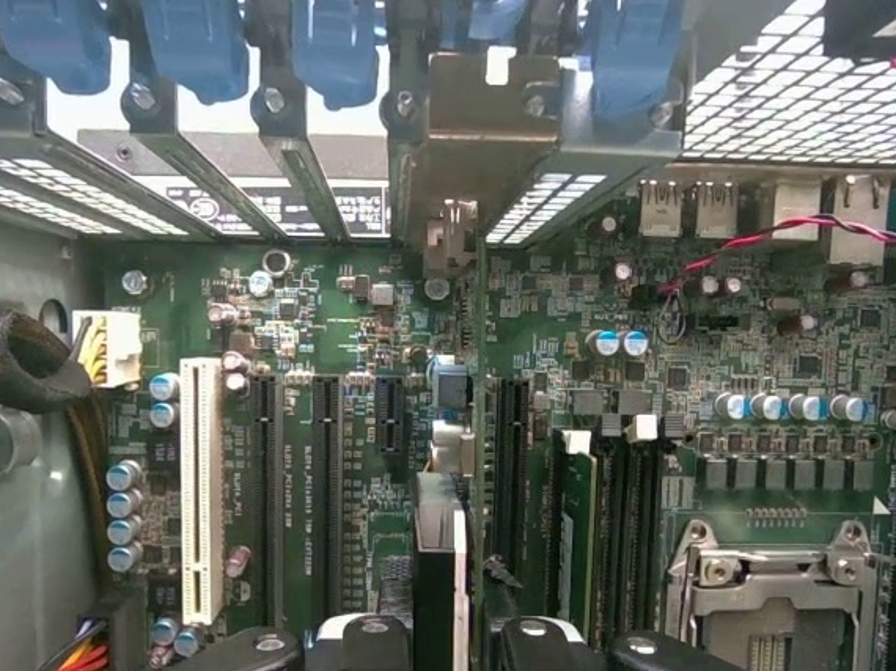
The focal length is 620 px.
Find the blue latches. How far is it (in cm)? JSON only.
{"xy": [335, 40], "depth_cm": 8.1}
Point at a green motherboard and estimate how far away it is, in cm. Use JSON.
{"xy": [367, 330], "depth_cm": 20.7}
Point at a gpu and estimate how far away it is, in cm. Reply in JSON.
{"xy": [440, 607], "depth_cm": 12.9}
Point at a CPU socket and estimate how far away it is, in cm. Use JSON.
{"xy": [766, 591], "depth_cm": 21.1}
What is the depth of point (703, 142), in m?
0.155
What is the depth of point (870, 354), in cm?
21.2
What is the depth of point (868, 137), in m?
0.150
